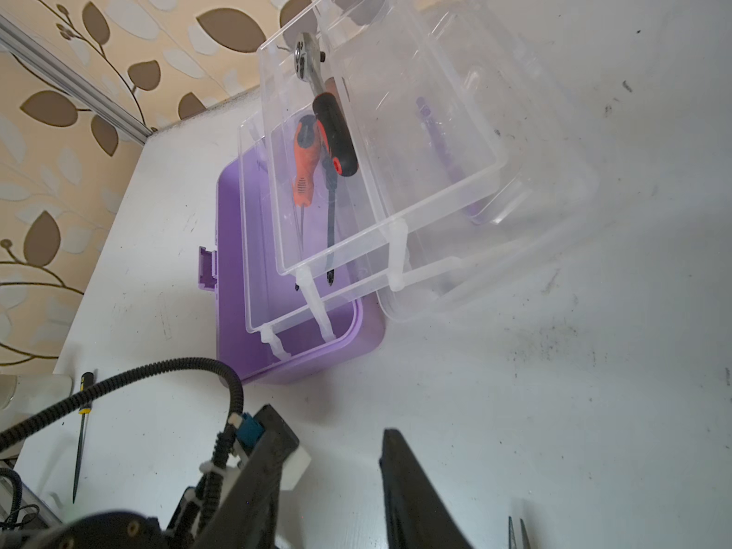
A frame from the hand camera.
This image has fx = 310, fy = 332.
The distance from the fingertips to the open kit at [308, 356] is sixteen centimetres.
